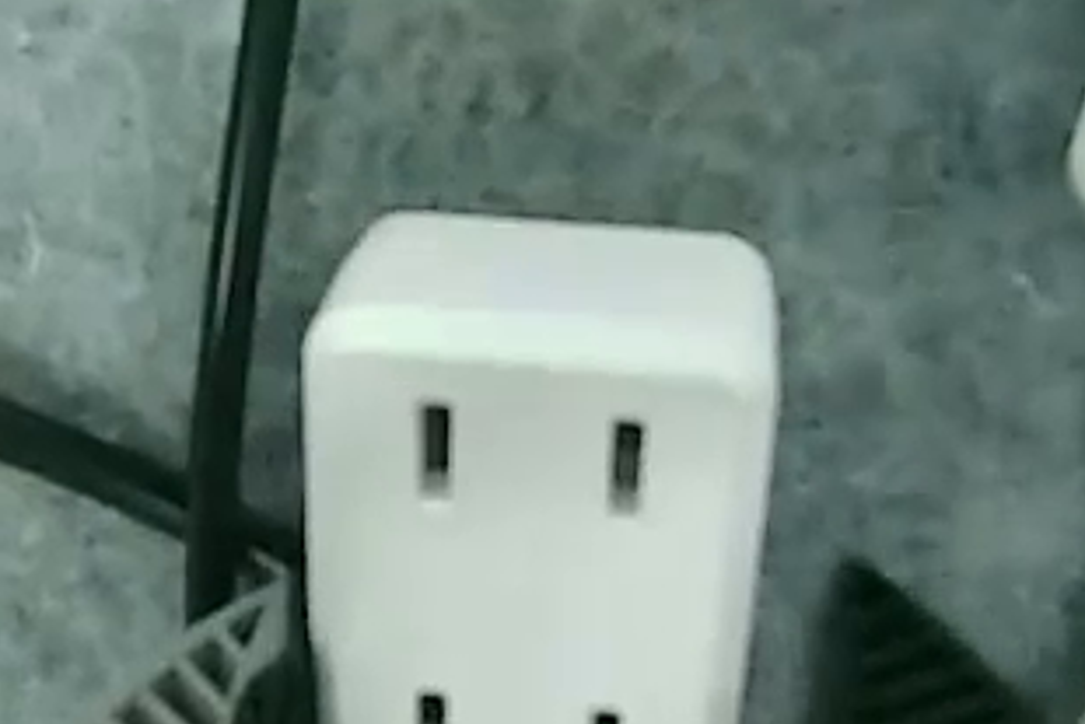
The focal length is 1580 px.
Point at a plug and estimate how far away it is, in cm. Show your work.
Location: (544, 396)
Opposite edges: (310, 568), (754, 595)
Span in pixels = √((754 - 310)² + (595 - 568)²) = 445 px
Physical span ≈ 3.1 cm
Depth = focal length × physical span / span in pixels = 1580 × 3.1 / 445 = 11.0 cm
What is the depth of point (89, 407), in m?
0.126
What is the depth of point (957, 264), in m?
0.138
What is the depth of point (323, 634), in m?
0.113
